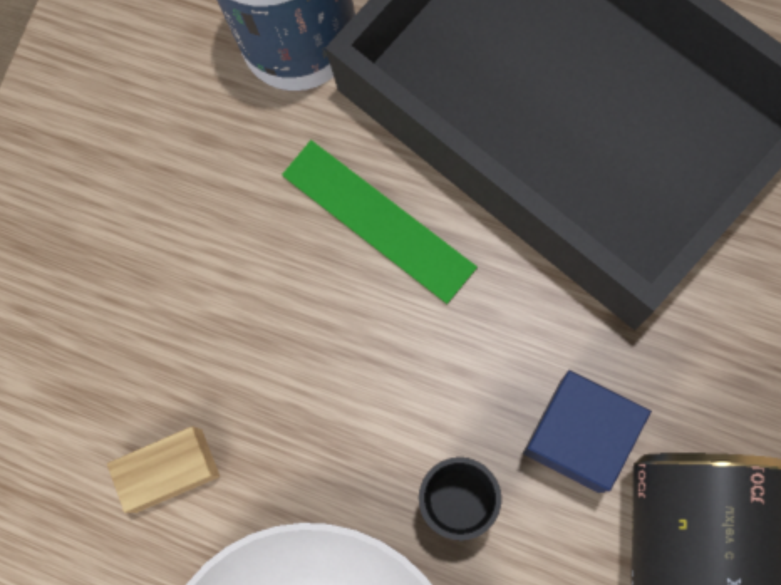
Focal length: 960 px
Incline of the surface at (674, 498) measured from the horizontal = 40°
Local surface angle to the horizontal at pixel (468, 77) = 0°
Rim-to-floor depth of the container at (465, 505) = 1.8 inches
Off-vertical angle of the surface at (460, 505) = 90°
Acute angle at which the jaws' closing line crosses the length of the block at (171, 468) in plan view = 22°
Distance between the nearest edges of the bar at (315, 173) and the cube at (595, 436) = 2.6 inches
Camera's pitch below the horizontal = 76°
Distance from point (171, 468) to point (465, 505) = 5.6 inches
